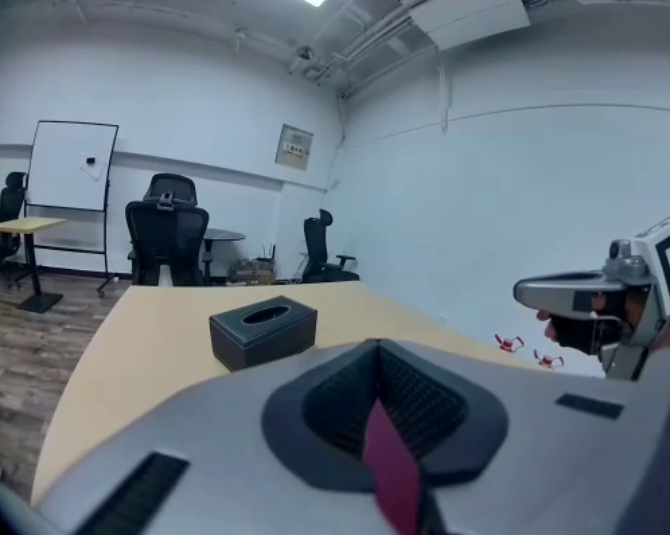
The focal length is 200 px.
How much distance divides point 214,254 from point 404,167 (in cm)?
246.8

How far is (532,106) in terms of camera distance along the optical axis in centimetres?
71.4

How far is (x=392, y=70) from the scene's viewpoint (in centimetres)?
171.3

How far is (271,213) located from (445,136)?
229.4 cm

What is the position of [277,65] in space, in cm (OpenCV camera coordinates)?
(-89.7, -261.5, 191.6)

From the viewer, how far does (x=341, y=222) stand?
8.925 ft

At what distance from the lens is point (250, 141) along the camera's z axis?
2187 millimetres

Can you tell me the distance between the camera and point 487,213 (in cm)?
113.9

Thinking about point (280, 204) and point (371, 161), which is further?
point (280, 204)

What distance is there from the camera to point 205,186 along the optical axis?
2.17 meters

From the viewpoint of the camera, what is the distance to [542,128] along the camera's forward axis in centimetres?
69.9

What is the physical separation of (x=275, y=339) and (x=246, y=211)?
8.267 feet

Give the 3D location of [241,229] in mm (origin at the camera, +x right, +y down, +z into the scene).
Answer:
(-1225, -471, 2557)

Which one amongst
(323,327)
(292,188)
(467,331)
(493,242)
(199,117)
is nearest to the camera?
(323,327)

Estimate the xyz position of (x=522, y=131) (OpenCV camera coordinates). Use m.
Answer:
(1.262, -0.917, 0.822)

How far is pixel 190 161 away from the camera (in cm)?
194.2

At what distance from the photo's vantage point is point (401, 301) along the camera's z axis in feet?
6.15

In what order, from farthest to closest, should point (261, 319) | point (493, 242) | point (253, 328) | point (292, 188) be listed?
1. point (292, 188)
2. point (493, 242)
3. point (261, 319)
4. point (253, 328)

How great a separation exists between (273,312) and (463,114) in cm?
194.2

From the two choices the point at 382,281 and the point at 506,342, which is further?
the point at 382,281

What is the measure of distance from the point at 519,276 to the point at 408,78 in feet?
7.74

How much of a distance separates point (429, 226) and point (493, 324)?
0.93 metres

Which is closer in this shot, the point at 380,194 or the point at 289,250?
the point at 380,194
